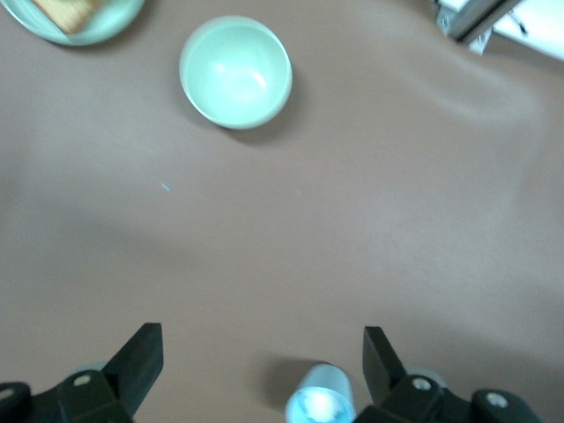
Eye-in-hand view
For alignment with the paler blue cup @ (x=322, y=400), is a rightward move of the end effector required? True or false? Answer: true
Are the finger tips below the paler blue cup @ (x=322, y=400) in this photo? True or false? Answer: False.
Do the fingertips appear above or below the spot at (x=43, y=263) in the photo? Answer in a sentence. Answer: In the photo, the fingertips are below the spot at (x=43, y=263).
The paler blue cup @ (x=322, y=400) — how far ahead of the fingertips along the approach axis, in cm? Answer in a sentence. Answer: Looking down the gripper's axis, the fingertips are behind the paler blue cup @ (x=322, y=400) by 24.6 cm.
